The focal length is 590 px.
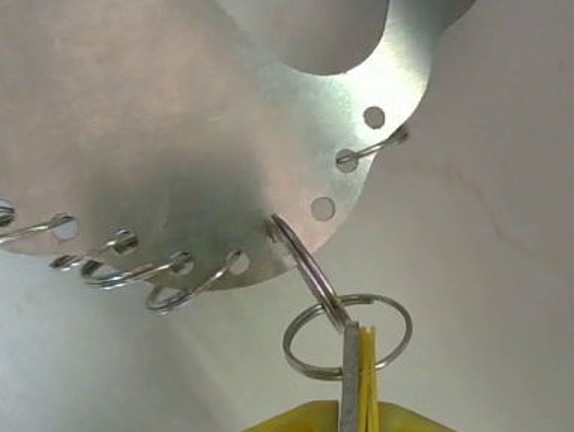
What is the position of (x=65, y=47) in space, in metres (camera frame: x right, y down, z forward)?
(-0.043, -0.033, 0.121)

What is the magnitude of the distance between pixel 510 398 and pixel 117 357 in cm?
9.8

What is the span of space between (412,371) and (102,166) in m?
0.086

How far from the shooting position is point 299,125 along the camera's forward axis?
0.428 ft

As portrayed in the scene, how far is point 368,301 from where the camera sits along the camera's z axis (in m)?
0.140

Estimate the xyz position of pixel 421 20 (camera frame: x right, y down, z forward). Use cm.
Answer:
(3.1, -4.4, 13.2)

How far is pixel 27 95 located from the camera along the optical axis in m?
0.121

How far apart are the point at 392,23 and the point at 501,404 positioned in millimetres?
100

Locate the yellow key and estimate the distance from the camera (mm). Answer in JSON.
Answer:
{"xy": [356, 381], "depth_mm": 72}

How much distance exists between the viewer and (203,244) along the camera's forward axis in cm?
13.1

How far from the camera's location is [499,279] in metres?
0.144

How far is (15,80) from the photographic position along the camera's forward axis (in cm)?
12.1

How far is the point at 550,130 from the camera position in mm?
140

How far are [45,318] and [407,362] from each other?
0.083 meters

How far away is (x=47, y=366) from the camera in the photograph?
13.2 centimetres
